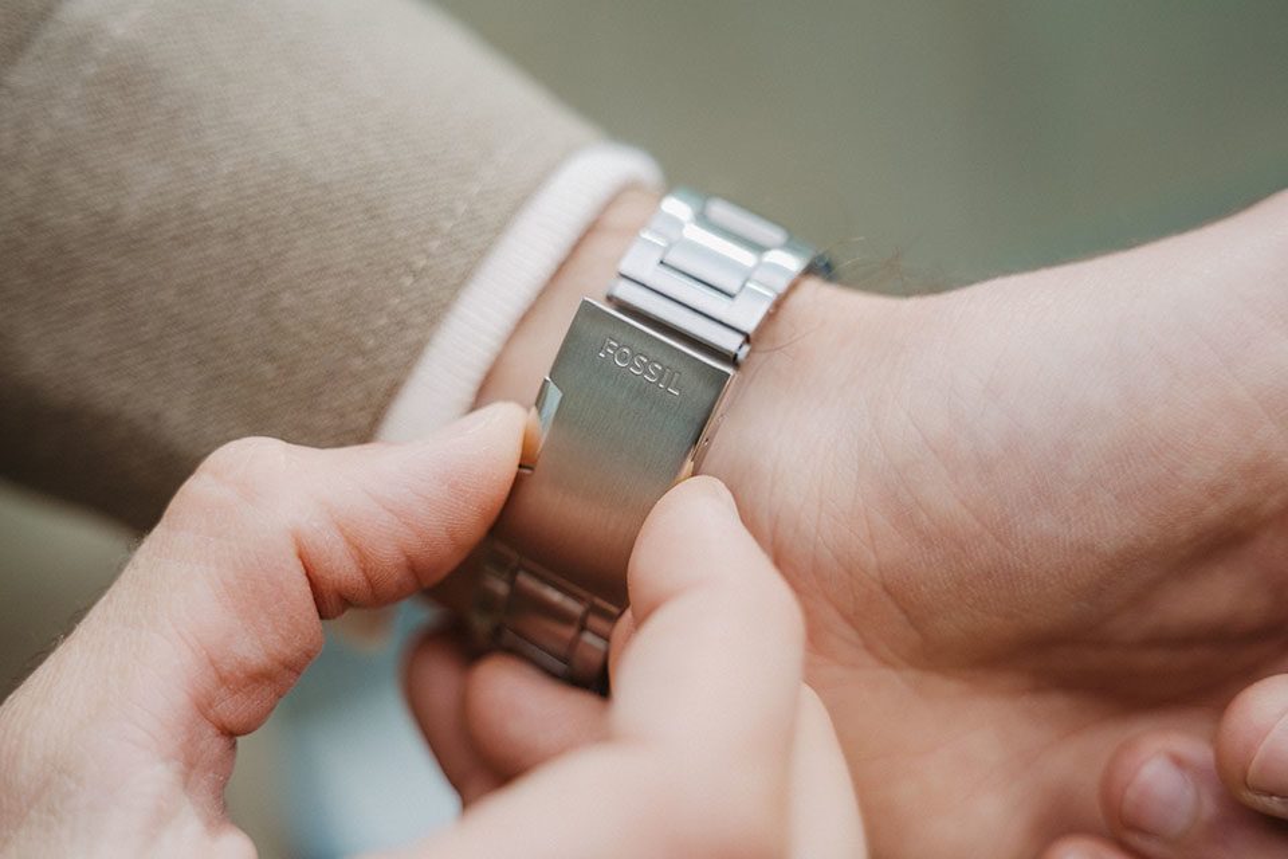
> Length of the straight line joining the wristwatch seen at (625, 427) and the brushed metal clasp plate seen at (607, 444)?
3 mm
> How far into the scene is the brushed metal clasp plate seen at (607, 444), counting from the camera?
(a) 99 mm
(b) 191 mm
b
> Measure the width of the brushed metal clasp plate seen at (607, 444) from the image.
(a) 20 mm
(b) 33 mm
a
